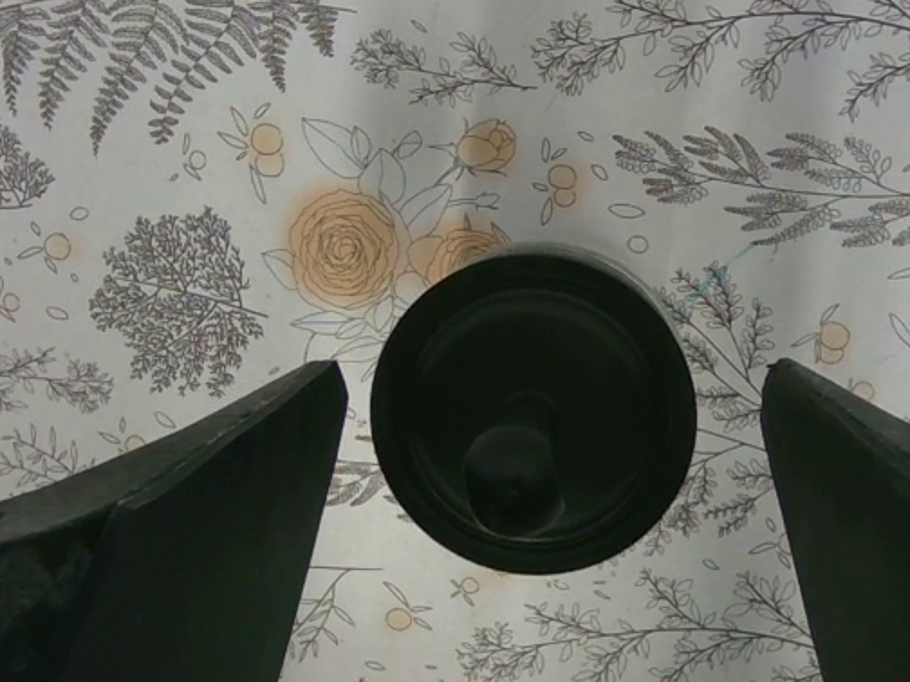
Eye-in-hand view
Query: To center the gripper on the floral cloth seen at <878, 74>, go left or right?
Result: For the floral cloth seen at <878, 74>, it's right.
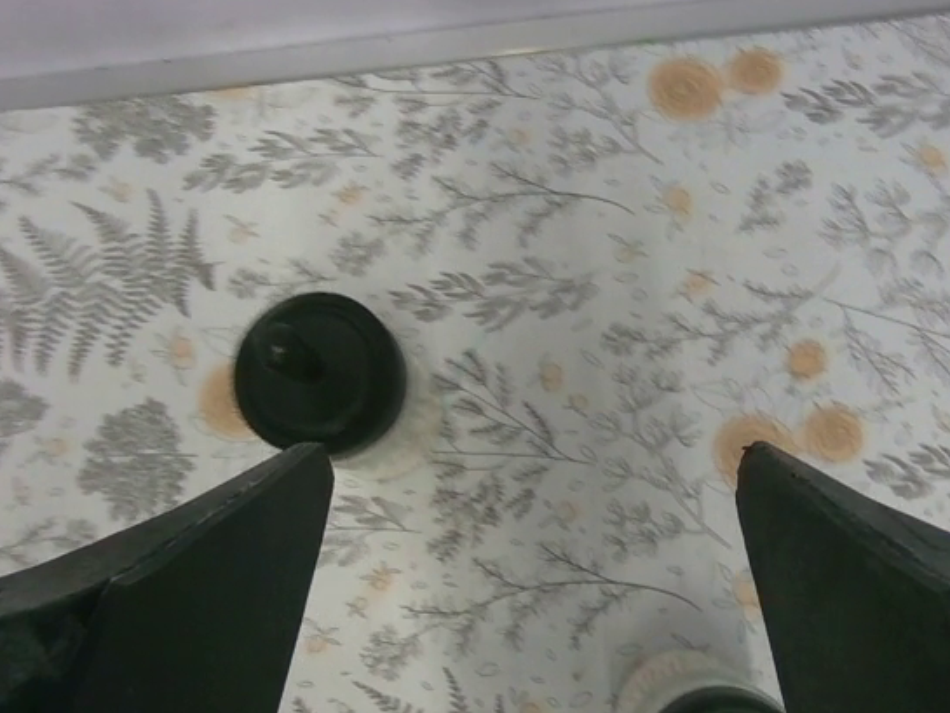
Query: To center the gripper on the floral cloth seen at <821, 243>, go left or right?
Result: For the floral cloth seen at <821, 243>, it's right.
